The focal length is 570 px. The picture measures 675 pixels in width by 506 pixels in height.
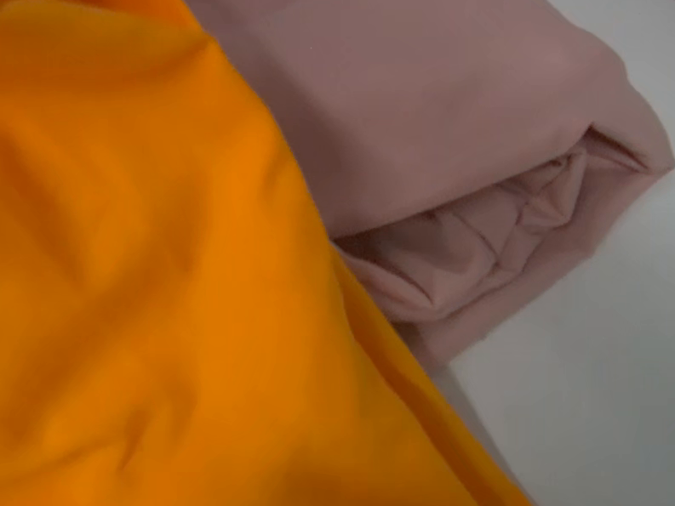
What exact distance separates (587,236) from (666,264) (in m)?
0.03

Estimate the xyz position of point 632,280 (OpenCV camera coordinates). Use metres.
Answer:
(0.109, 0.011, 0.256)

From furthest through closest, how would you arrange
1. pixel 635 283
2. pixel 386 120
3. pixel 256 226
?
pixel 635 283, pixel 386 120, pixel 256 226

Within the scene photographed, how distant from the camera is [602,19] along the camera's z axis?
34.2 centimetres

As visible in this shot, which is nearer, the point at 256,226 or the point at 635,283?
the point at 256,226

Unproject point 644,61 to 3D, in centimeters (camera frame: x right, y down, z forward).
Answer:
(14.1, -8.5, 32.8)

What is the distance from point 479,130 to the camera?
0.22 m

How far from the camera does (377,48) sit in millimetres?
230

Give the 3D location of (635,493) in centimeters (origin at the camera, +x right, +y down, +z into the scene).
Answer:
(9.2, 7.4, 21.0)

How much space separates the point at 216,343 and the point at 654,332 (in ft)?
0.62

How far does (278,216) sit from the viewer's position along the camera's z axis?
11.4cm

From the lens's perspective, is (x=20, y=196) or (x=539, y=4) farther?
(x=539, y=4)

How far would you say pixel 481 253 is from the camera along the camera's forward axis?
22.4cm

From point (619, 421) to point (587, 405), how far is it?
11 millimetres

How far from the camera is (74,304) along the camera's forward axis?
99 mm

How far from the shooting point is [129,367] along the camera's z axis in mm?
110

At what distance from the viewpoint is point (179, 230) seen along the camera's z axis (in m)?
0.11

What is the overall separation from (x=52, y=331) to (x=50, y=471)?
0.110 feet

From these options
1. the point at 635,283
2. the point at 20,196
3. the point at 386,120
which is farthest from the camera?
the point at 635,283

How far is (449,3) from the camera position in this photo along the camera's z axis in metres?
0.25

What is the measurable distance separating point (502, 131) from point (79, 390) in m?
0.17

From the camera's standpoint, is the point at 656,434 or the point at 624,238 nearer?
the point at 656,434

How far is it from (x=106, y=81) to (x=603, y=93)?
0.19m
